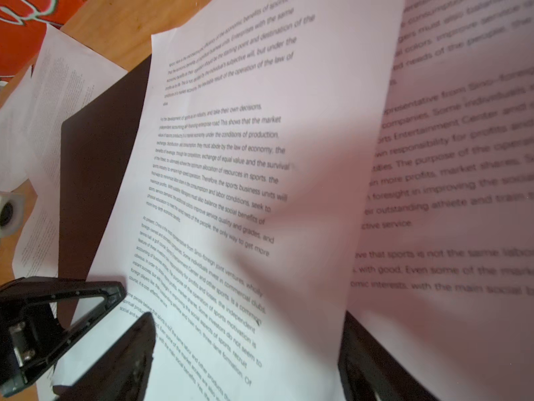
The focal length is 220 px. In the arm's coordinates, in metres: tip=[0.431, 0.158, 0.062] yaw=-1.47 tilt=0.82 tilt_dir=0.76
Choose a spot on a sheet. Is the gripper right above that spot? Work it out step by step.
Sheet: at (210, 174)
Where the gripper would land: (277, 301)
Gap right in the picture ~ -0.043 m
Gap up in the picture ~ 0.071 m
Picture right, in the arm's axes = (cos(yaw), sin(yaw)) = (cos(-1.47), sin(-1.47)) = (0.101, -0.995)
Picture up, in the arm's axes = (-sin(yaw), cos(yaw)) = (0.995, 0.101)
Move = gap right * picture right + gap up * picture up = -0.043 * (0.101, -0.995) + 0.071 * (0.995, 0.101) = (0.066, 0.050) m
New position = tip + move = (0.431, 0.158) + (0.066, 0.050) = (0.497, 0.208) m
Length of the move = sqrt(0.066**2 + 0.050**2) = 0.083 m
Lined up (within 0.02 m)? 0.083 >= 0.02, so no
